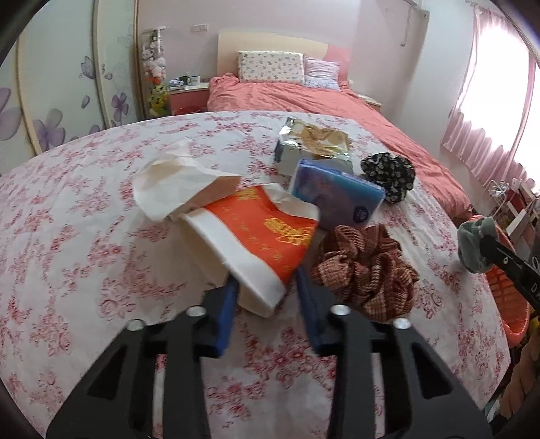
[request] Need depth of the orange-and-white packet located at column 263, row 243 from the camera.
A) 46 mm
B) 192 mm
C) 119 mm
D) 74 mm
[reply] C
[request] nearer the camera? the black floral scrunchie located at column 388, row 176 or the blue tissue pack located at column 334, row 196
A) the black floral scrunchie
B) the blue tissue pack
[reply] B
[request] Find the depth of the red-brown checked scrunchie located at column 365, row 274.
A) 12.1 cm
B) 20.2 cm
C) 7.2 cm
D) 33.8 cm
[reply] A
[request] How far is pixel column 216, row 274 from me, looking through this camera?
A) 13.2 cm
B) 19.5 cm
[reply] A
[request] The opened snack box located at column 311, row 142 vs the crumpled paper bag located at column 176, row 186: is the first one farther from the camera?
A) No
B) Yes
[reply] B
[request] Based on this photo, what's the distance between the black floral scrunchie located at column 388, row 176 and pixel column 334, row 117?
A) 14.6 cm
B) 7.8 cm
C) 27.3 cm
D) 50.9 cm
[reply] C
